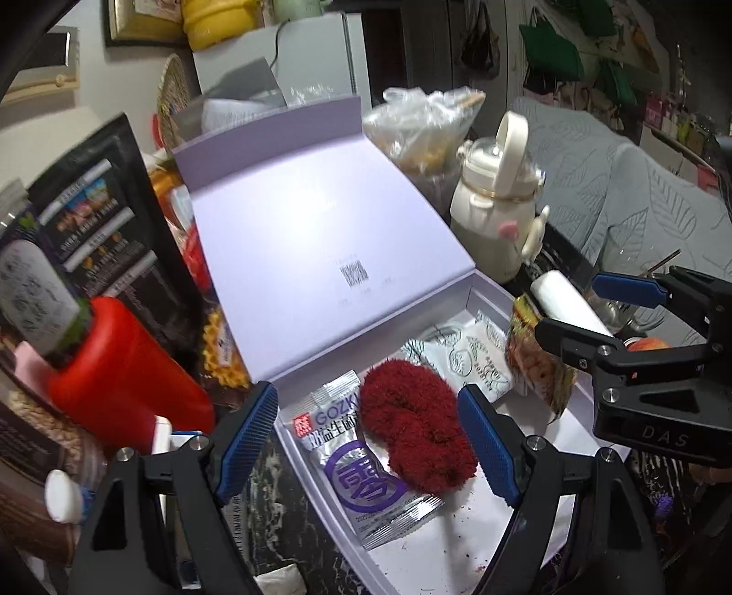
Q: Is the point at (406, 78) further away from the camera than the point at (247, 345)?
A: yes
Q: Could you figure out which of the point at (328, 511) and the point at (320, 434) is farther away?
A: the point at (320, 434)
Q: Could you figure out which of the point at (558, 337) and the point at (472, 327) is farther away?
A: the point at (472, 327)
